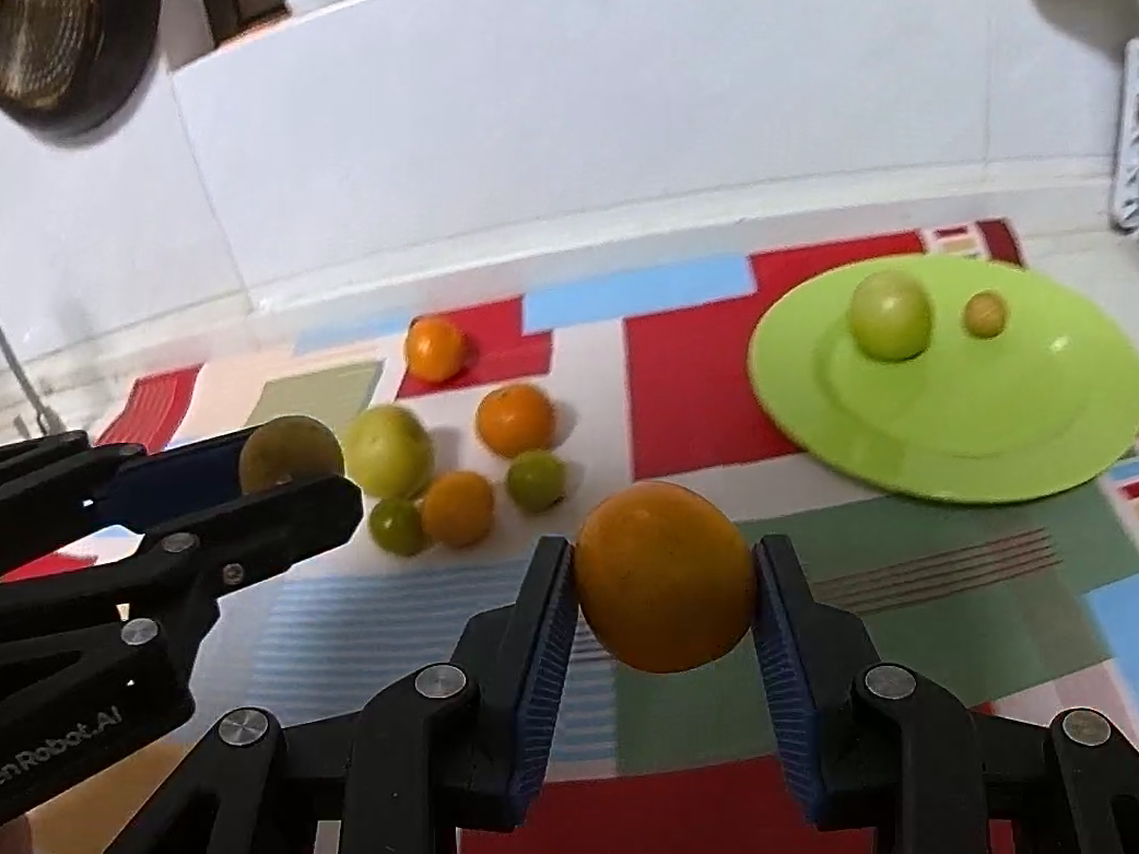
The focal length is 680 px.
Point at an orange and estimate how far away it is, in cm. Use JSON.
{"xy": [661, 565], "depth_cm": 10.2}
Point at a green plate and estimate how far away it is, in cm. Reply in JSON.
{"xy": [1025, 412], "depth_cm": 30.8}
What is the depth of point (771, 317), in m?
0.387
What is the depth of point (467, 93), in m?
0.406
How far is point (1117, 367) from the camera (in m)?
0.304
